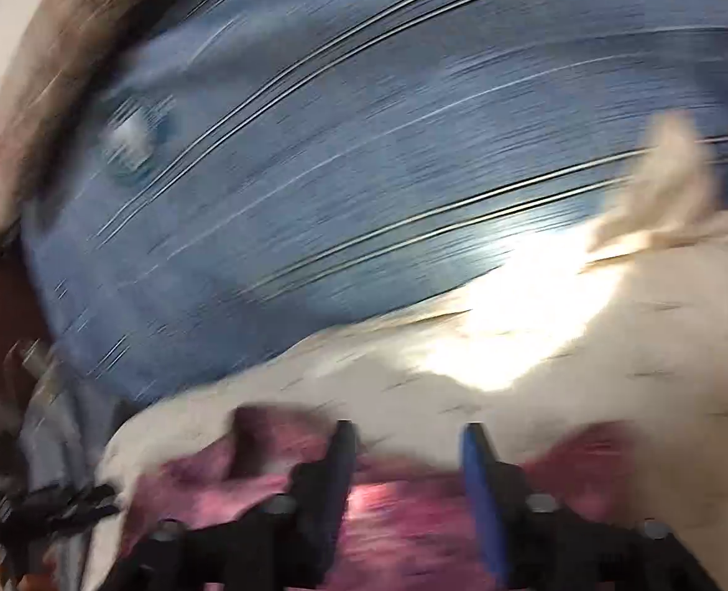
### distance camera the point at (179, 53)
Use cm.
26 cm.

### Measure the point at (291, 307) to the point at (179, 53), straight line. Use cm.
26 cm.

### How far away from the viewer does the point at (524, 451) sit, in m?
0.17 m.

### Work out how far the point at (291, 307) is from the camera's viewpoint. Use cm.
35 cm.

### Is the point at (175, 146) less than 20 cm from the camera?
No.

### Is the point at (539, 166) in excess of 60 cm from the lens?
No.

